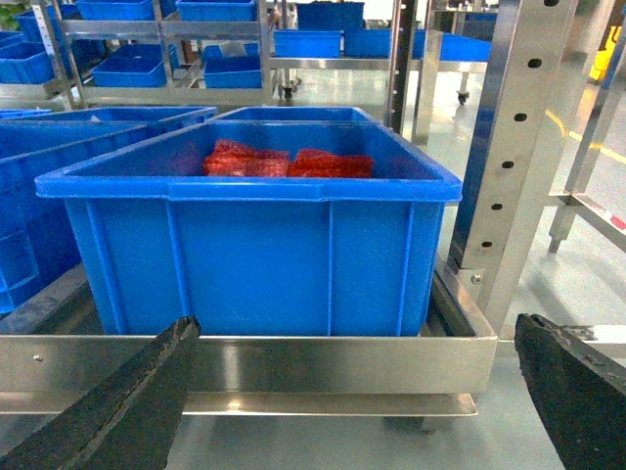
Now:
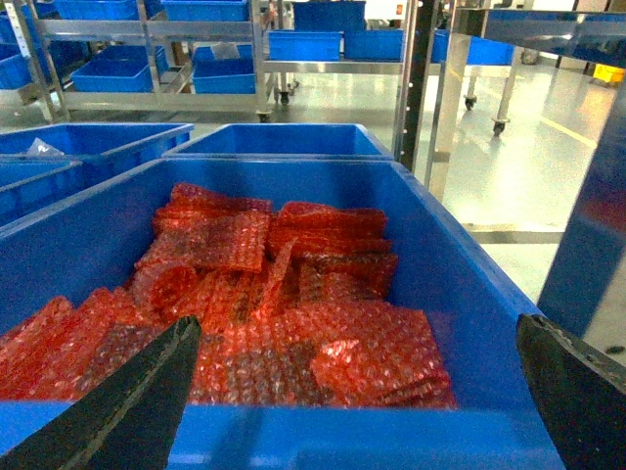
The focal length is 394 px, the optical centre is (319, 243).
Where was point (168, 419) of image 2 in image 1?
on the gripper
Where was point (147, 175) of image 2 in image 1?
[199, 131]
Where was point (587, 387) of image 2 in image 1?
on the gripper
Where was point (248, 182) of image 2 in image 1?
[271, 140]
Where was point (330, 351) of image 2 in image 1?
hidden
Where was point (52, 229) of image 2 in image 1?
[156, 150]
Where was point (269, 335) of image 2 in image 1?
hidden
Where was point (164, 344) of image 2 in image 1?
on the gripper
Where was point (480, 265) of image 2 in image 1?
[418, 155]
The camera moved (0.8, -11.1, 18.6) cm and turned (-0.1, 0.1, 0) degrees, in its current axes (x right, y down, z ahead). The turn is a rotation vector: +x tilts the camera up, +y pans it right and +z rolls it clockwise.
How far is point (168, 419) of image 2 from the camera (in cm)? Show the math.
Same point in image 1: it moves with the camera, so can't triangulate
Estimated depth ≈ 8.5 cm
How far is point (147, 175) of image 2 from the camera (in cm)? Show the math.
Same point in image 1: (199, 131)
Lens distortion: small
Without the rotation = (199, 131) rotated by (0.1, -0.1, 0) degrees = (198, 130)
Parallax in x = 198 - 147 = 51 px
Pixels from centre = 198 - 319 = -121 px
Depth = (focal length · move right - pixels from centre · move ahead) / parallax = (394 · 0.8 - (-121) · 18.6) / 51 = (315.2 - (-2250.6)) / 51 = 2565.8 / 51 = 50.3 cm
